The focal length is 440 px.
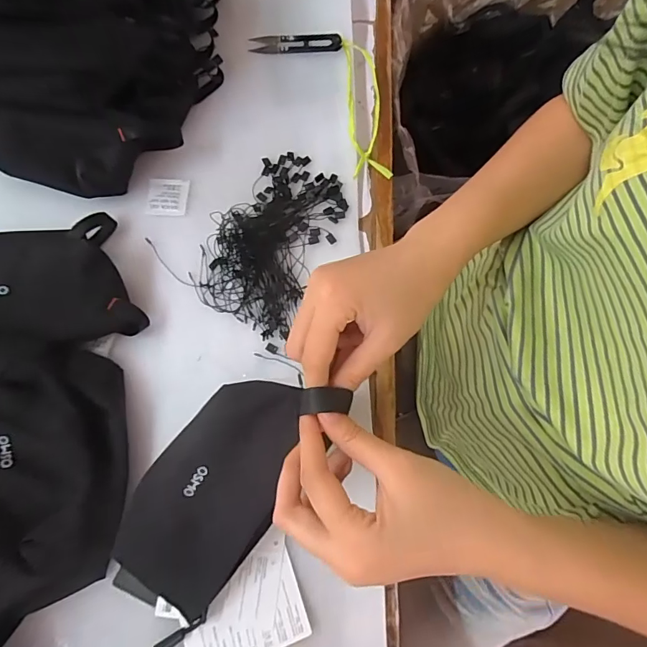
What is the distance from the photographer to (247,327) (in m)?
0.410

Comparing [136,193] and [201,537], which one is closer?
[201,537]

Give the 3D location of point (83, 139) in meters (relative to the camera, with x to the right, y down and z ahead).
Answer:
(-0.221, -0.172, 0.406)

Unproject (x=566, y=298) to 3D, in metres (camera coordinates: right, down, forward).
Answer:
(0.172, -0.019, 0.298)

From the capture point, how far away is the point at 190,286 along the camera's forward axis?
0.420 meters

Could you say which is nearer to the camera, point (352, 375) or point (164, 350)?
point (352, 375)

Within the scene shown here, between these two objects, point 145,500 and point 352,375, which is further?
point 145,500

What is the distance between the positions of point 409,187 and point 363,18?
229mm

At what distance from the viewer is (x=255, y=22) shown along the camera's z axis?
19.50 inches

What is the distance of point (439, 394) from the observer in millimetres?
397

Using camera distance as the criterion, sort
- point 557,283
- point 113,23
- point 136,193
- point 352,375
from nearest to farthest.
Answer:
point 352,375 < point 557,283 < point 113,23 < point 136,193

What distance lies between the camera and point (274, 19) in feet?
1.640

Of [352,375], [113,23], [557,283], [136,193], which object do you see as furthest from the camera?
[136,193]

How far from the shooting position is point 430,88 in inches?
35.35

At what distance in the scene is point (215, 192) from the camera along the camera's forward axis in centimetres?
44.7

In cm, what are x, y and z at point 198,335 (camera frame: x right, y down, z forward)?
(-11.2, 0.8, 41.1)

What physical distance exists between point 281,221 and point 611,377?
30.2 centimetres

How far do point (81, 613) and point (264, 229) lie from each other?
334 mm

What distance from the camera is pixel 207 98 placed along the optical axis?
0.471m

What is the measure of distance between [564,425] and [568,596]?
3.57 inches

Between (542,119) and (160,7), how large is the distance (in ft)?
1.170

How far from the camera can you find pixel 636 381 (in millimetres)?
237

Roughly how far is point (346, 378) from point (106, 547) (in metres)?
0.231
